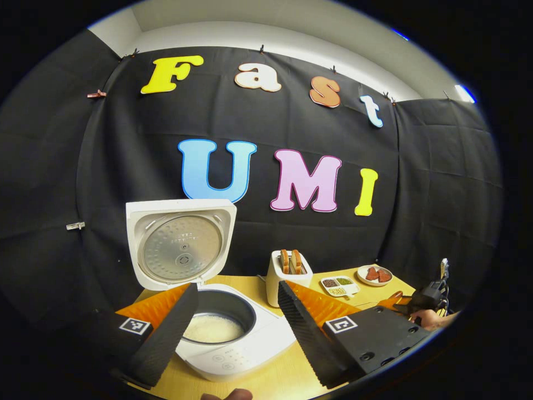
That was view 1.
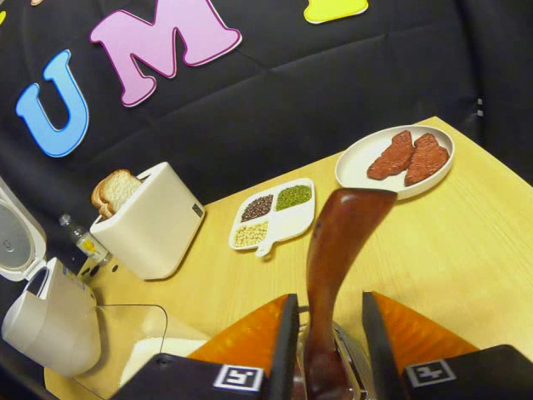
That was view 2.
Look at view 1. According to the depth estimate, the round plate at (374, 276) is 715 millimetres from the camera.
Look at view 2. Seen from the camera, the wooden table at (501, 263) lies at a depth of 178 millimetres.
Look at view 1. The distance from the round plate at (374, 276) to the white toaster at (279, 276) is 597 millimetres.
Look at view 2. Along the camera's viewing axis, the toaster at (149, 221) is 454 millimetres out.
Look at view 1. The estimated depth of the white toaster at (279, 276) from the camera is 501 millimetres.
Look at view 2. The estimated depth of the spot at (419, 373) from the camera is 57 millimetres.
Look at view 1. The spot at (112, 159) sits 549 millimetres from the camera.
